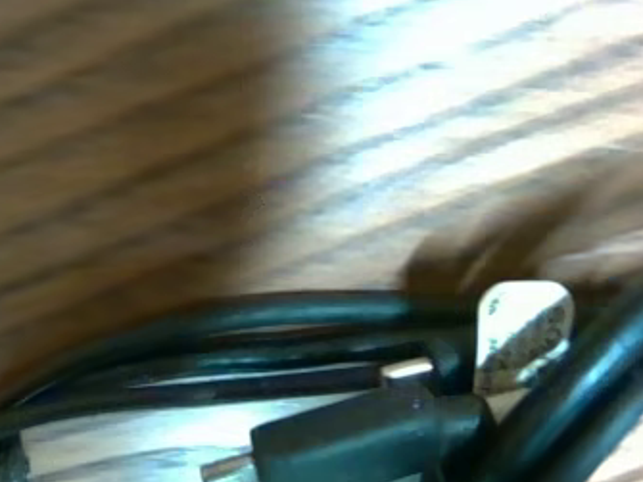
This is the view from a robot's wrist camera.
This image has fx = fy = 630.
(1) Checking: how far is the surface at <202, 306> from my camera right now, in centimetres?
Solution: 8.7 centimeters
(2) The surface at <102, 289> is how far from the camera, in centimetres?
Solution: 8.3 centimeters
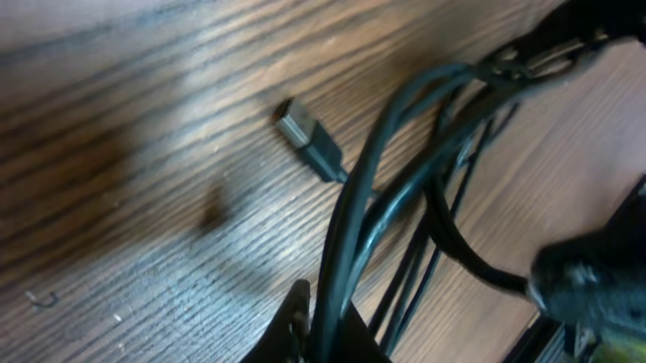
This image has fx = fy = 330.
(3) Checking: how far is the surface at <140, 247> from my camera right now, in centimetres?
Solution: 9.7 centimeters
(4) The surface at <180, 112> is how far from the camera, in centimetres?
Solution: 9.4 centimeters
